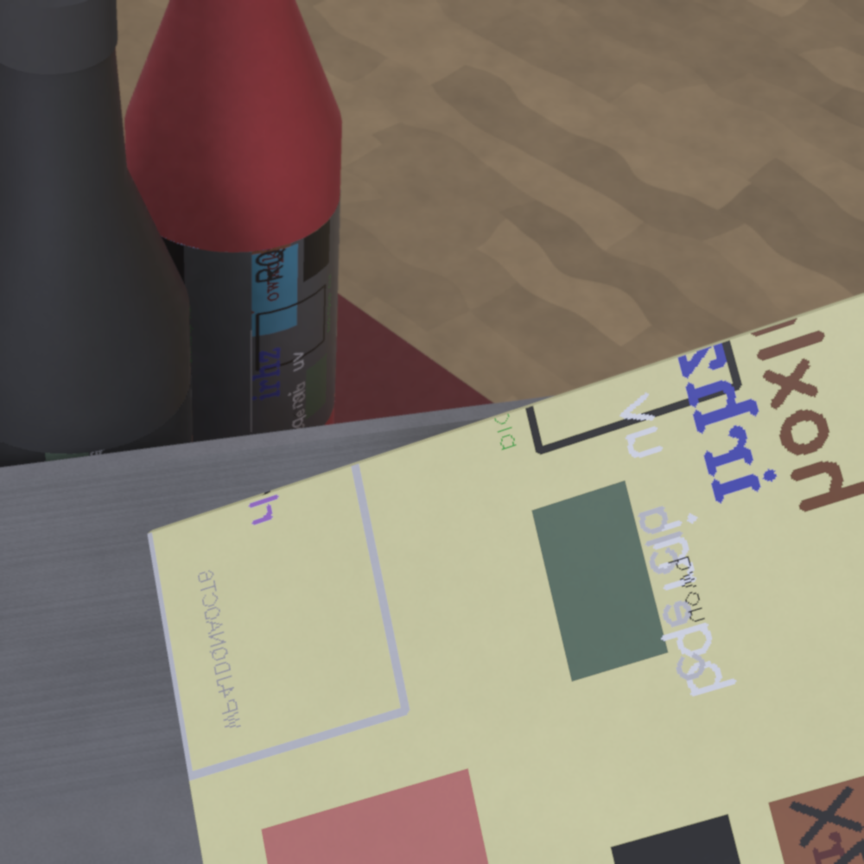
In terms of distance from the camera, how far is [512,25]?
100.43 inches

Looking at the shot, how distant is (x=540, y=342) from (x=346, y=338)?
1321 millimetres

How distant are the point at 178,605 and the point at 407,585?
47 mm

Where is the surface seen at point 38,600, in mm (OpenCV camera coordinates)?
(-98, 42, 610)

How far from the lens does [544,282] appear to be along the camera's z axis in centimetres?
220.8

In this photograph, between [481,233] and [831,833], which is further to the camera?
[481,233]

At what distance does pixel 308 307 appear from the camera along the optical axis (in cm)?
69.0

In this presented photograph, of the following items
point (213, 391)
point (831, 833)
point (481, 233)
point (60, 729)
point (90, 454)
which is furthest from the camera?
point (481, 233)

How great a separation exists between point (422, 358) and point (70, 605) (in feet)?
0.77

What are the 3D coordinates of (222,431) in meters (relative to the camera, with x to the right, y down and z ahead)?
(-0.061, 0.000, 0.707)

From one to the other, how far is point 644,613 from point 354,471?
6.5 centimetres

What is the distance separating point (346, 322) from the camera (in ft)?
2.73

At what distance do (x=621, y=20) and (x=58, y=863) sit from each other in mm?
2025

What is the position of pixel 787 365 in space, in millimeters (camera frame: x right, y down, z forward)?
(64, -12, 438)

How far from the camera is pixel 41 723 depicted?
638 millimetres

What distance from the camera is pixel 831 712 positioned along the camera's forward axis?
41.7 centimetres

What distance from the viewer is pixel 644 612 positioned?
434 mm

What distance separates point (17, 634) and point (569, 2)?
81.01 inches

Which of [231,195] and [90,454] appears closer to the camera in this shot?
[90,454]

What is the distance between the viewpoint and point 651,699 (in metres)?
0.43

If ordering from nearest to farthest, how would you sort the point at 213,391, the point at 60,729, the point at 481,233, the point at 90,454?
the point at 90,454, the point at 60,729, the point at 213,391, the point at 481,233

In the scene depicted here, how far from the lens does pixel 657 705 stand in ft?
1.40

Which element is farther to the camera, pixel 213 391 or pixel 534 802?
pixel 213 391
